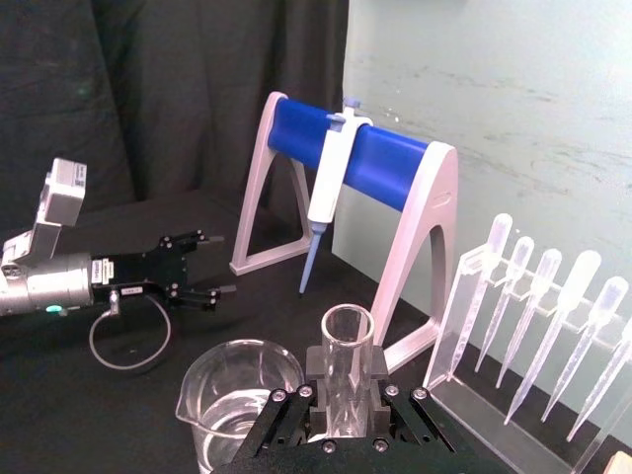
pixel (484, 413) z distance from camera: 42.6cm
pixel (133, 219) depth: 76.9cm
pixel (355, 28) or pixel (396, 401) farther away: pixel (355, 28)
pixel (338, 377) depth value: 13.8cm
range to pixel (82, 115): 68.8cm
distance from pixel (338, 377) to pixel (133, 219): 73.6cm
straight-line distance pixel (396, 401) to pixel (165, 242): 39.2cm
